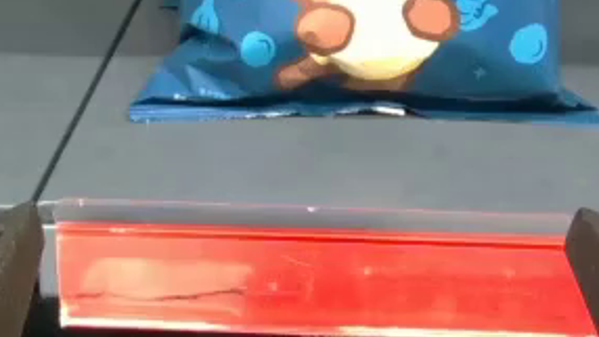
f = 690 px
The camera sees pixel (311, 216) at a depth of 26.0 centimetres.
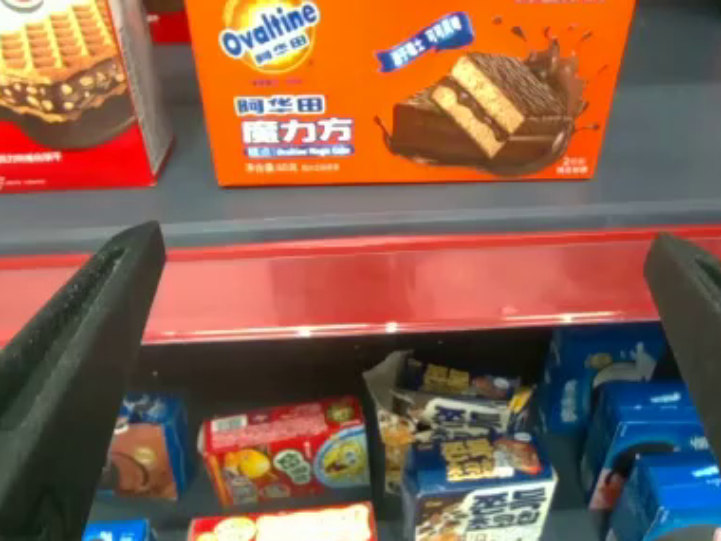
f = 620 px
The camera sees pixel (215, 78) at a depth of 25.7 centimetres.
